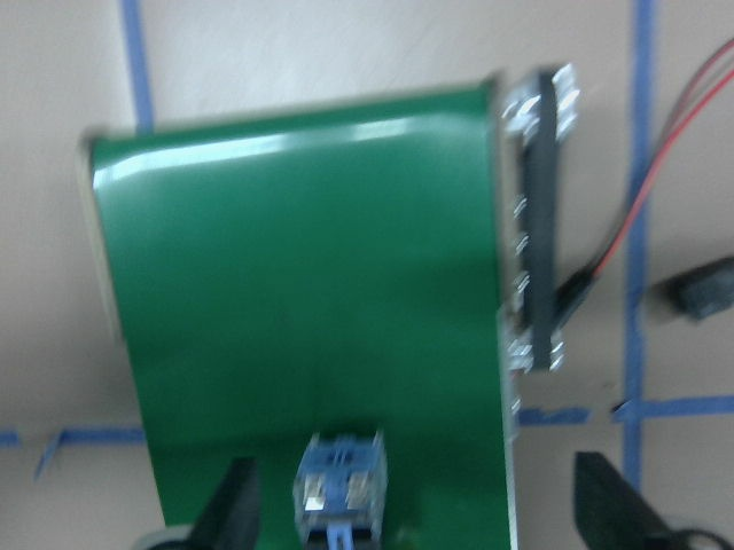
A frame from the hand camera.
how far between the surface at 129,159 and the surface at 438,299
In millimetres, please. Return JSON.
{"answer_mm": 127}

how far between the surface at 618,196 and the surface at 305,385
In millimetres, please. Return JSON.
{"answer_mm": 172}

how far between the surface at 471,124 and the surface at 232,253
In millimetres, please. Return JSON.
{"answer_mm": 100}

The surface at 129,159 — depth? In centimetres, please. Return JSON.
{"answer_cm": 19.9}

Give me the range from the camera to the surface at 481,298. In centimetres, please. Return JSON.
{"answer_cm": 19.8}

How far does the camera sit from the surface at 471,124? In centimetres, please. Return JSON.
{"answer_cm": 18.5}

